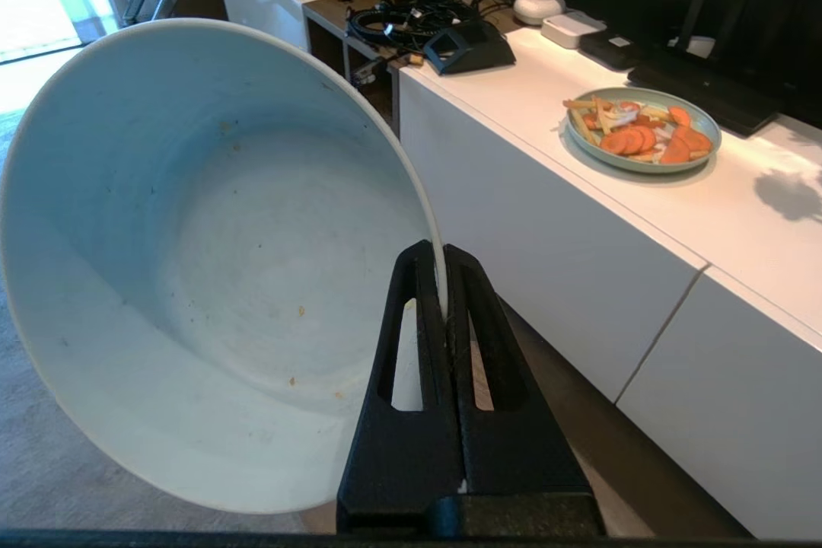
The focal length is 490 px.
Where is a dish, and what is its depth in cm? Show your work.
Location: (651, 135)
Opposite edges: (567, 125), (720, 135)
Size in the image = sqrt((720 - 567)**2 + (135 - 125)**2) = 153 px
Real size ~ 19.8 cm
Distance = focal length * real size / size in the image = 490 * 19.8 / 153 = 63.4 cm
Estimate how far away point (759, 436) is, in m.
0.541
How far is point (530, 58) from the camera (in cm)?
85.6
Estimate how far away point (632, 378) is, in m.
0.688
